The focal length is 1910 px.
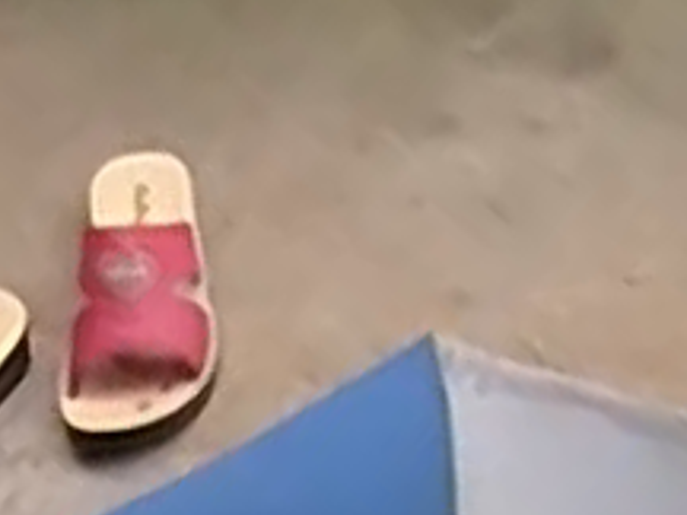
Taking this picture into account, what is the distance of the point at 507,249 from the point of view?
117.8 centimetres

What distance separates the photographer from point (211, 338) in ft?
3.61

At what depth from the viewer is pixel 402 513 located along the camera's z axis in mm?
942

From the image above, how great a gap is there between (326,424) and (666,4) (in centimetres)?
54.6

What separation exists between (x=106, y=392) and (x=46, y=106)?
1.036ft

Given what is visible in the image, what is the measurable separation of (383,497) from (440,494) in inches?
1.25

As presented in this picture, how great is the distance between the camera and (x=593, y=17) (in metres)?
1.36

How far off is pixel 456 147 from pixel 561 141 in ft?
0.22

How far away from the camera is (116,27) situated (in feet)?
4.54

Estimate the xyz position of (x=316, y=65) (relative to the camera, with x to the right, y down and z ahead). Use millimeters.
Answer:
(-19, -132, 1321)

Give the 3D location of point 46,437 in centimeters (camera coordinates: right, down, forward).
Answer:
(-16.9, 10.2, 107.2)

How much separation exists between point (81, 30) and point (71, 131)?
0.362 feet

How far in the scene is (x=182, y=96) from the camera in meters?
1.32

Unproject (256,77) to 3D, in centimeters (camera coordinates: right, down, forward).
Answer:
(-6.1, -12.4, 132.2)

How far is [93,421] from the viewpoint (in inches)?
41.81

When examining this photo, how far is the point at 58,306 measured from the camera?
3.768 feet

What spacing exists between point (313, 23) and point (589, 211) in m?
0.27

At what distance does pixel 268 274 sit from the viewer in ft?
3.79
